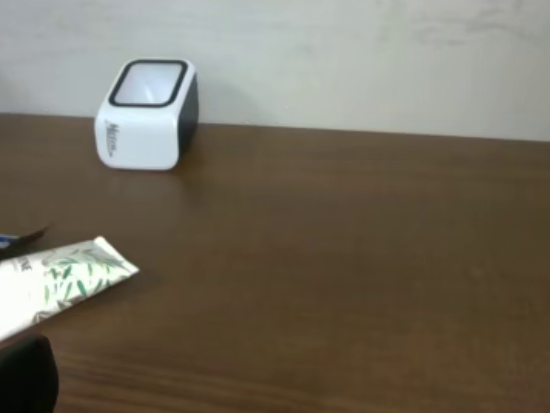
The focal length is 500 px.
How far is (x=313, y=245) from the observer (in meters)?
0.418

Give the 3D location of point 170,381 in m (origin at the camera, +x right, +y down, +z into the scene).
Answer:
(-0.062, 0.104, 0.307)

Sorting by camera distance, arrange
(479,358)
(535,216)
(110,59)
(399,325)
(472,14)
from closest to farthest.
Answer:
1. (479,358)
2. (399,325)
3. (535,216)
4. (472,14)
5. (110,59)

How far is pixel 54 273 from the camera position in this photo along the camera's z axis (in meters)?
0.345

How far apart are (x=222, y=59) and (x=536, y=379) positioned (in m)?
0.473

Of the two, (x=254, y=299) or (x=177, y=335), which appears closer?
(x=177, y=335)

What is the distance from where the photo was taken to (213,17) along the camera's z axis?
58.0 cm

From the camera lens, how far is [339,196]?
0.483m

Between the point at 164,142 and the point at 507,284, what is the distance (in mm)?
349

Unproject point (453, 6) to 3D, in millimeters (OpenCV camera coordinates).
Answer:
(195, -217, 522)

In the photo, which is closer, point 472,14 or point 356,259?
point 356,259

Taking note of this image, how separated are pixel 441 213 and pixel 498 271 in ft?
0.288

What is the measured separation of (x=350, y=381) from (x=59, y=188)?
1.176ft

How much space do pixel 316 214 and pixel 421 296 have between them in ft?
0.433

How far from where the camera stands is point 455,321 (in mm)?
338

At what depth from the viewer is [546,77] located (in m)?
0.541

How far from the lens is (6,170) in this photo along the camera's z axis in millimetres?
551

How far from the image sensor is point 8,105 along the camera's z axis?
27.50 inches

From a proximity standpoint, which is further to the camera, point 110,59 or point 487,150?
point 110,59

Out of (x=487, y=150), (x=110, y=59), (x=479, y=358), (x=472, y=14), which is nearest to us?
(x=479, y=358)

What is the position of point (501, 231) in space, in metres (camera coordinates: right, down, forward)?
(0.197, 0.022, 0.425)

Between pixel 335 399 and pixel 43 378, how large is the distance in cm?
22.3

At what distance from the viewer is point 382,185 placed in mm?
499
